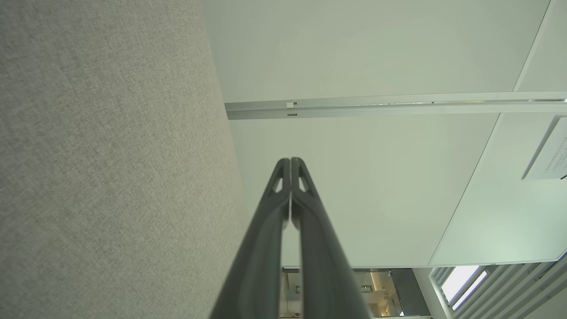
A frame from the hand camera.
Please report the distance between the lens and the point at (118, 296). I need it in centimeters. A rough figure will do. 17
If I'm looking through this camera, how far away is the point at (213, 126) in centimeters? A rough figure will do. 35
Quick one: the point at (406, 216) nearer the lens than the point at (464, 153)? Nope.
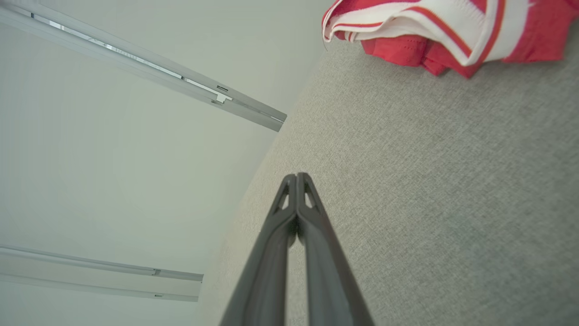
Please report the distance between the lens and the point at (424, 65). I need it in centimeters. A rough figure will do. 17
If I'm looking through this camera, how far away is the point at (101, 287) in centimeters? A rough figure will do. 91
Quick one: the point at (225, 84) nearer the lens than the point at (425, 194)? Nope.
